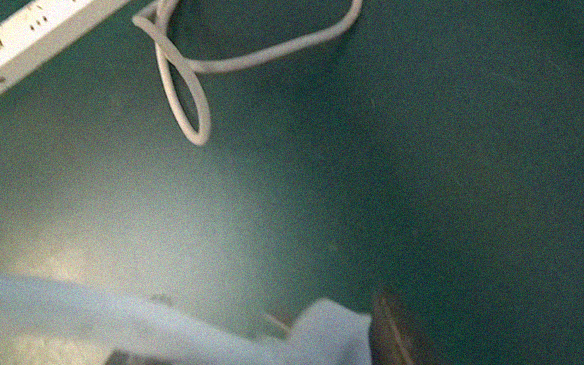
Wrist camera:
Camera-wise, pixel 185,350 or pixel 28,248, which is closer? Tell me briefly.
Looks like pixel 185,350.
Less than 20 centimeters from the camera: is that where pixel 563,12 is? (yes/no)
No
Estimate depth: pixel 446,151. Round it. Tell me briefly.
31 centimeters, roughly.
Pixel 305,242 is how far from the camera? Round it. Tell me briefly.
Around 31 centimeters.
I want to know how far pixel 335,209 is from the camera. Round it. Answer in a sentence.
The camera is 31 centimeters from pixel 335,209.
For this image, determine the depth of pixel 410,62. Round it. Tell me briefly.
Maybe 33 centimeters.
